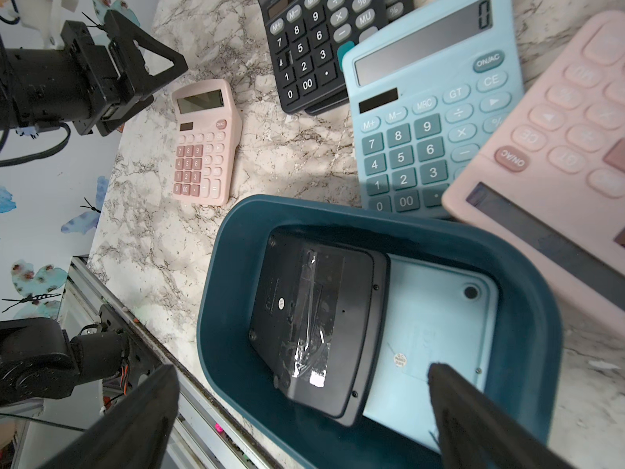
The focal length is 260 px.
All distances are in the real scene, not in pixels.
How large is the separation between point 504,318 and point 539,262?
0.039m

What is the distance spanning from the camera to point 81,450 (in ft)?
0.189

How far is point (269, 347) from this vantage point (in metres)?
0.241

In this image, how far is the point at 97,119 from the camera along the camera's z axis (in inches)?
9.54

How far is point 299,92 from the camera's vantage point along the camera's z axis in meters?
0.269

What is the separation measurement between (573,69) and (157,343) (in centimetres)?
50.2

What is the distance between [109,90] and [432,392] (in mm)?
306

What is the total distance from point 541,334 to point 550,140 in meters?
0.103

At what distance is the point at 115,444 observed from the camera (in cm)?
6.5

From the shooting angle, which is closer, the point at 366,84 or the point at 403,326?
the point at 403,326

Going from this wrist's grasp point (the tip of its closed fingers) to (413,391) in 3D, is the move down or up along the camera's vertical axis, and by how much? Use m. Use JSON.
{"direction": "down", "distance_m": 0.049}

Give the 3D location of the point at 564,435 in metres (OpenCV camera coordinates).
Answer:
(0.152, 0.114, 0.169)

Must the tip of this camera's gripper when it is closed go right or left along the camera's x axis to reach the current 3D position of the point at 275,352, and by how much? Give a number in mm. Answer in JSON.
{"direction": "left", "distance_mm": 28}

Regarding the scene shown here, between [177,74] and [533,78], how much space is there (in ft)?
0.986

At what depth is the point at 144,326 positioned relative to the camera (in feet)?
1.310

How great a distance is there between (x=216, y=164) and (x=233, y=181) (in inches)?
1.14

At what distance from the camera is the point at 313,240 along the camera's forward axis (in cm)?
21.7

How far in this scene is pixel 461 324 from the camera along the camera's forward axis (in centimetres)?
17.4

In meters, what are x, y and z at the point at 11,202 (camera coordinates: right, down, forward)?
(-0.573, -0.057, 0.462)

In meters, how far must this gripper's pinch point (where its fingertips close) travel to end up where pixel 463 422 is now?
0.053

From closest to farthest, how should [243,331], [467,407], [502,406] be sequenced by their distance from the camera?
1. [467,407]
2. [502,406]
3. [243,331]

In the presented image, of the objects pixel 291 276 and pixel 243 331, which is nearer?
pixel 291 276

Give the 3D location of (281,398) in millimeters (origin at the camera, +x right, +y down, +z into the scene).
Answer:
(-27, 133, 227)

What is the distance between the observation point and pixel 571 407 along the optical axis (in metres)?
0.169

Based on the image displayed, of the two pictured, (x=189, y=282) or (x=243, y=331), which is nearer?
(x=243, y=331)

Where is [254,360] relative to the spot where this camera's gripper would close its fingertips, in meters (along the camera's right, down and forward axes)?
(-0.055, 0.070, 0.170)

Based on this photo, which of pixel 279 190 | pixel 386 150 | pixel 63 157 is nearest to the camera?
pixel 386 150
